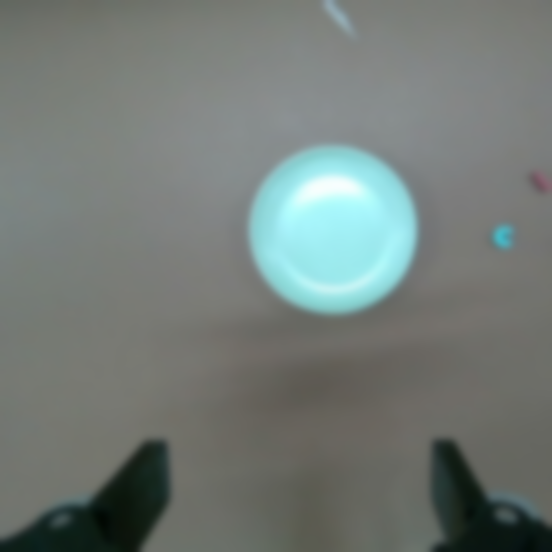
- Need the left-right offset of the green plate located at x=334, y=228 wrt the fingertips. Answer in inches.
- Right: 0.6 in
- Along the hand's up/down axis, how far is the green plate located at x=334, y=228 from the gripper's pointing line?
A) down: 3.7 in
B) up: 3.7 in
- B
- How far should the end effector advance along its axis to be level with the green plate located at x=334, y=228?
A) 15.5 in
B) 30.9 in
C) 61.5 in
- A
